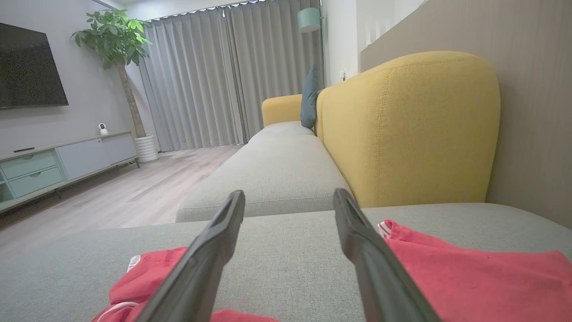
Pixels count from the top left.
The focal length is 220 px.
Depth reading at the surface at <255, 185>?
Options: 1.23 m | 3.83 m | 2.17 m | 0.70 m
0.70 m
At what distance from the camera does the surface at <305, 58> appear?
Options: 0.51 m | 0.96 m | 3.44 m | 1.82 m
3.44 m
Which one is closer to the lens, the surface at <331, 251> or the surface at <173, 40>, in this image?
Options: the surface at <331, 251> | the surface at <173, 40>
the surface at <331, 251>
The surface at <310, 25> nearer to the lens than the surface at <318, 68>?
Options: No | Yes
Yes
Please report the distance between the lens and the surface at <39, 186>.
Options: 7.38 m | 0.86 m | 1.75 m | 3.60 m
1.75 m
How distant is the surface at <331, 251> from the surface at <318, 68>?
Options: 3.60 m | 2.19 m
3.60 m
